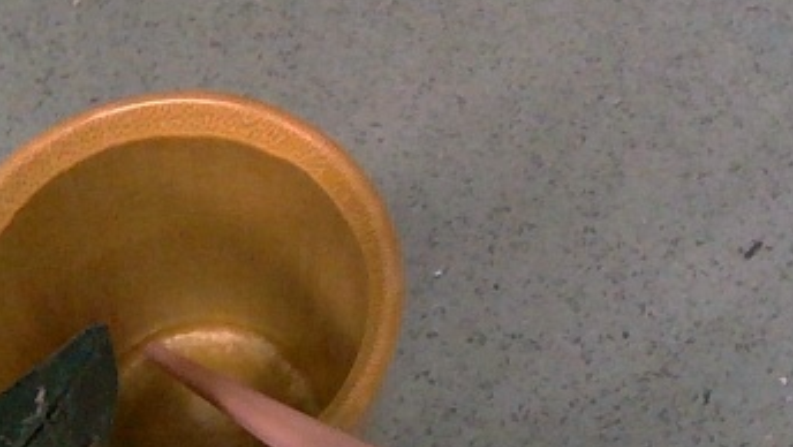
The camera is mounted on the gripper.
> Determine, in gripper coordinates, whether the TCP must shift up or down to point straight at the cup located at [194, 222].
Down.
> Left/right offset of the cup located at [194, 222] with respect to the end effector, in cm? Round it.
6 cm left.
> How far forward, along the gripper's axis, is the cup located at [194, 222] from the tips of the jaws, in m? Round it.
0.10 m.
